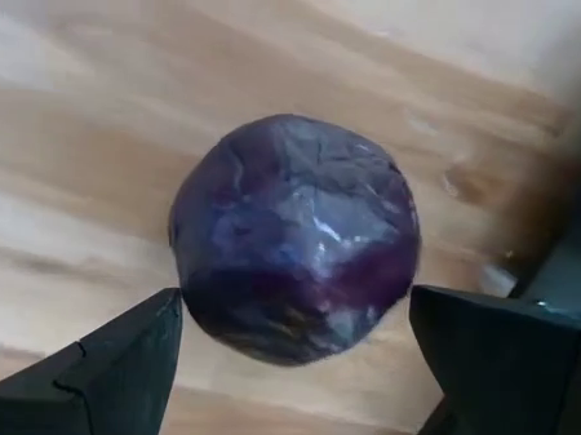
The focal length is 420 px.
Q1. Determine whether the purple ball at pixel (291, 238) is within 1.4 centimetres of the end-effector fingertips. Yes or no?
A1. no

